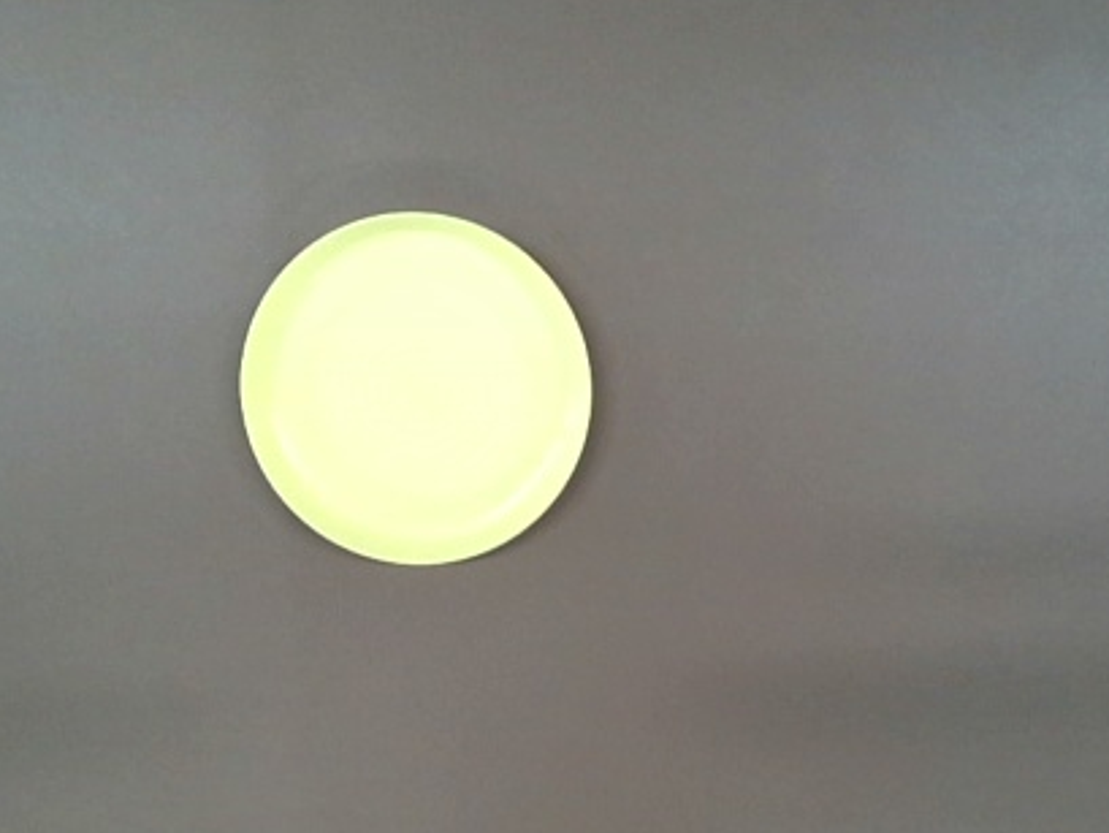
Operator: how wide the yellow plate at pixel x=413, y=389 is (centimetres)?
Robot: 18.7 cm
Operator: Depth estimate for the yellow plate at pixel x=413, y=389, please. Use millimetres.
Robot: 565 mm
